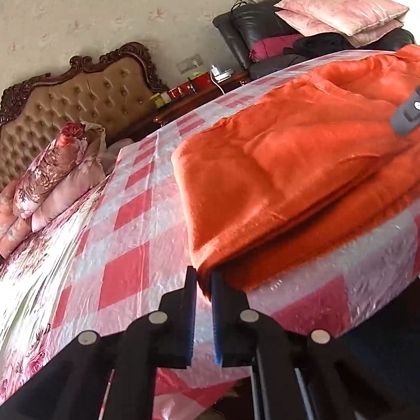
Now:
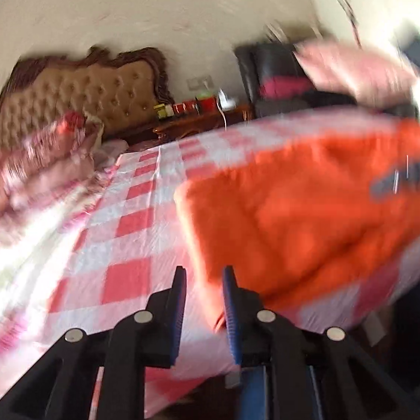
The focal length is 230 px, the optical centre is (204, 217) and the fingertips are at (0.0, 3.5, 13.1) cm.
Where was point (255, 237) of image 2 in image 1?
[254, 181]
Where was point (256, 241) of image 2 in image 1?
[255, 185]
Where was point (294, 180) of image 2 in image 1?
[295, 114]
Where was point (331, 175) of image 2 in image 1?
[336, 100]
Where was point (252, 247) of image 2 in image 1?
[250, 191]
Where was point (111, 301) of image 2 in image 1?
[108, 304]
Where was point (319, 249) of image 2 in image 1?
[332, 176]
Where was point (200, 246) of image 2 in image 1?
[190, 203]
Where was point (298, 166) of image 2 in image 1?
[298, 100]
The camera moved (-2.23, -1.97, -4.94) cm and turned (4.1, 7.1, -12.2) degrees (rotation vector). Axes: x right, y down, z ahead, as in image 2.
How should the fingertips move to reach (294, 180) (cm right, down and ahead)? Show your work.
Match in image 1: (295, 114)
Lens distortion: too large to triangulate
Depth by eye ~ 27.0 cm
Right of the camera ~ 11.3 cm
Down from the camera ~ -4.5 cm
Offset = (right, down, depth) - fingertips = (11.3, -4.5, 27.0) - (0.0, 3.5, 13.1) = (11.3, -8.0, 13.9) cm
Between the fingers? no
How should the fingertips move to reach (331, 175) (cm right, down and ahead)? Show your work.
Match in image 1: (336, 100)
Lens distortion: too large to triangulate
Depth by eye ~ 26.6 cm
Right of the camera ~ 16.8 cm
Down from the camera ~ -5.5 cm
Offset = (right, down, depth) - fingertips = (16.8, -5.5, 26.6) - (0.0, 3.5, 13.1) = (16.8, -9.0, 13.5) cm
Between the fingers? no
